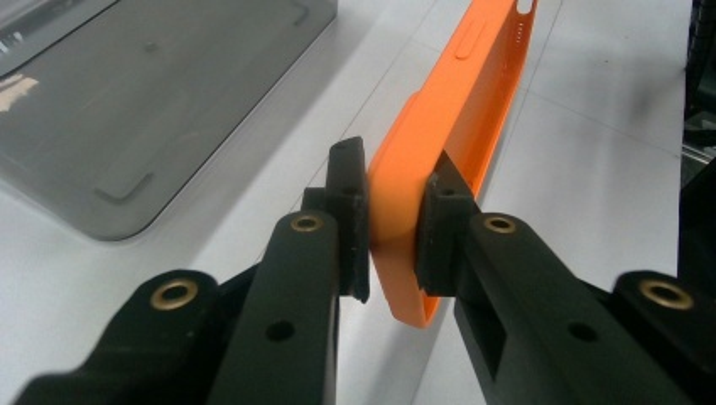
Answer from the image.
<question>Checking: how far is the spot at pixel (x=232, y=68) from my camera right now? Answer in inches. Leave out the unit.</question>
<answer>7.2</answer>
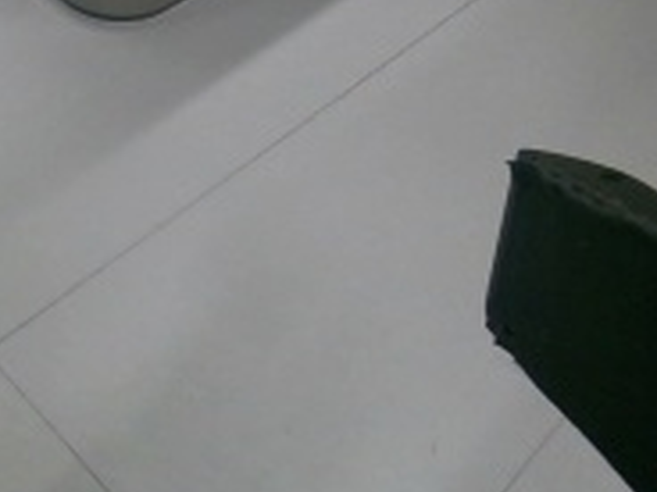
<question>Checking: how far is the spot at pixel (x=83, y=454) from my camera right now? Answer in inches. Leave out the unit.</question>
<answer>5.8</answer>
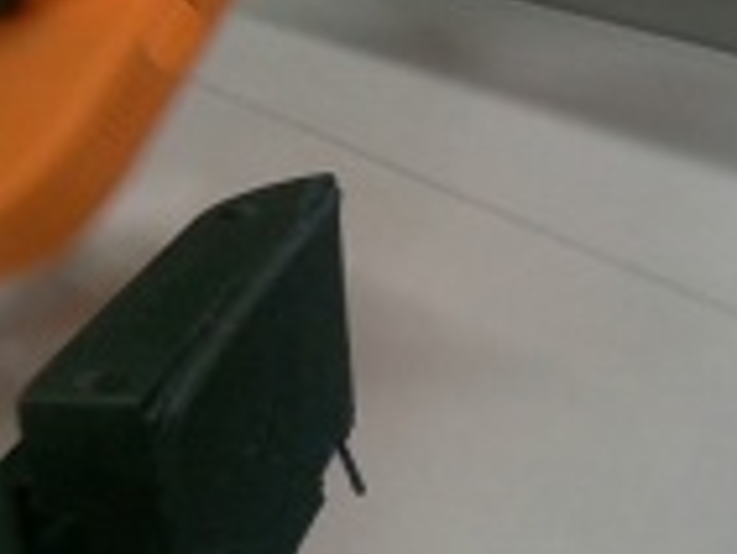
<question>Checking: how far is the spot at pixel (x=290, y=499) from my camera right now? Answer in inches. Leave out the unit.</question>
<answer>3.4</answer>
